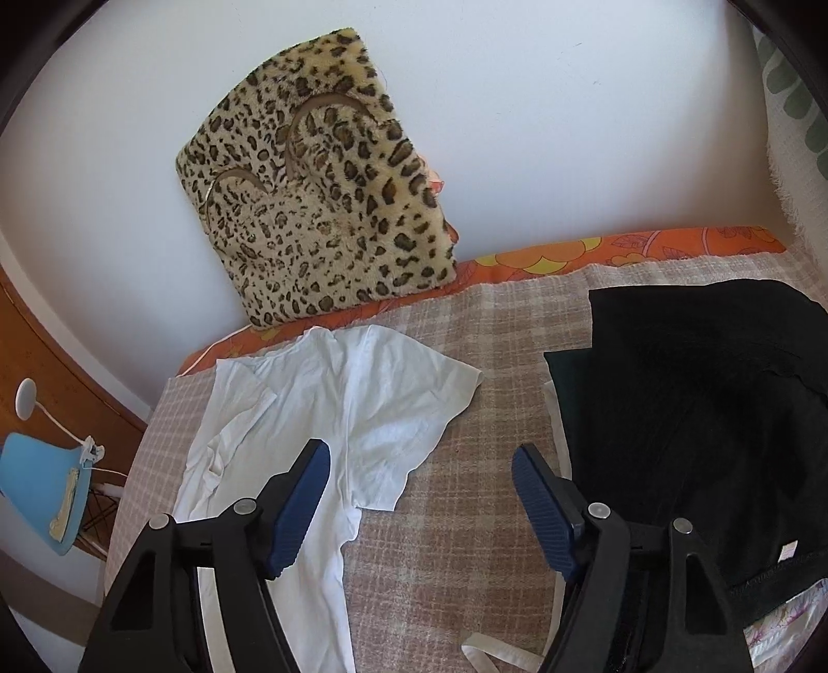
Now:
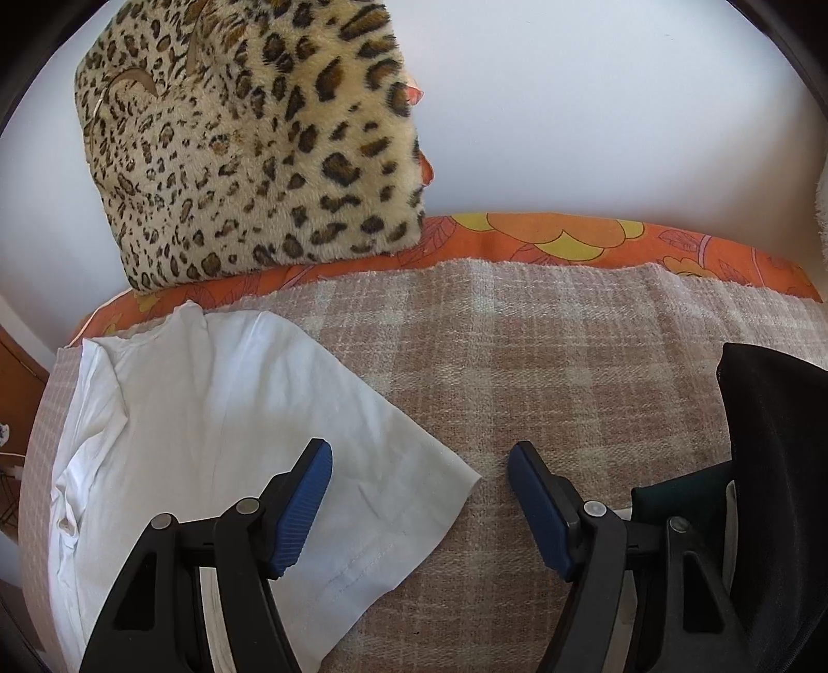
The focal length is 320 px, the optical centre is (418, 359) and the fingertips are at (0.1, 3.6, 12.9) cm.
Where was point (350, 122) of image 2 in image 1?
[405, 215]
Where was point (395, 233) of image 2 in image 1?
[441, 275]
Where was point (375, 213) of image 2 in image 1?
[428, 265]
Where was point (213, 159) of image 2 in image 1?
[321, 237]
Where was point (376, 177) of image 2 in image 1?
[425, 244]
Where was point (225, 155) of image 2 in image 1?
[329, 234]
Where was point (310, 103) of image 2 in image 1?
[380, 205]
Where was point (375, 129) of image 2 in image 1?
[420, 218]
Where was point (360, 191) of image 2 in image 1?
[418, 253]
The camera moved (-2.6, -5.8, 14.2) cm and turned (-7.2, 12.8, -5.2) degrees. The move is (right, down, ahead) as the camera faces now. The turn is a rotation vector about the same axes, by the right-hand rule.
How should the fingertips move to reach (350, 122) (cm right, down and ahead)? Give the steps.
In image 1: (405, 215)
Lens distortion: too large to triangulate
Depth by eye ≈ 14.5 cm
Right of the camera ≈ -4.0 cm
Down from the camera ≈ -13.8 cm
From the fingertips = (right, down, depth) - fingertips = (-4.0, -13.8, 14.5) - (0.1, 3.6, 12.9) = (-4.1, -17.4, 1.6) cm
Between the fingers? no
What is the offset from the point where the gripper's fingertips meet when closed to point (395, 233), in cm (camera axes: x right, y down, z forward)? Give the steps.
In image 1: (441, 275)
Lens distortion: too large to triangulate
Depth by eye ≈ 19.1 cm
Right of the camera ≈ -1.5 cm
Down from the camera ≈ -8.0 cm
From the fingertips = (right, down, depth) - fingertips = (-1.5, -8.0, 19.1) - (0.1, 3.6, 12.9) = (-1.6, -11.6, 6.2) cm
Between the fingers? no
